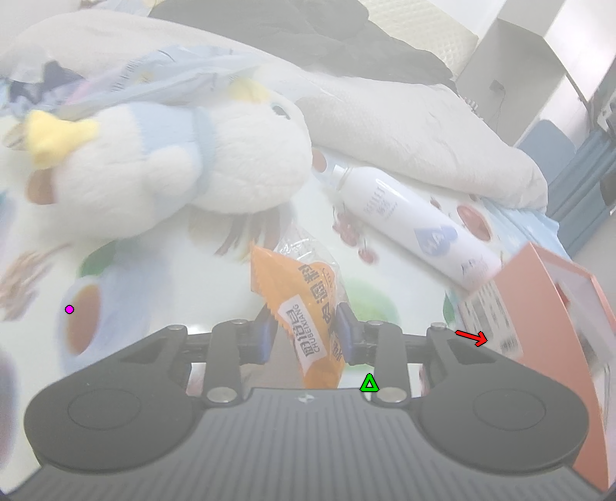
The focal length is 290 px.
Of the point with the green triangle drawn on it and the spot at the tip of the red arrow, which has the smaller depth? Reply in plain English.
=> Looks like the point with the green triangle drawn on it.
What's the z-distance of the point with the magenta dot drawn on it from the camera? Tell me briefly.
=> 5.6 in from the camera.
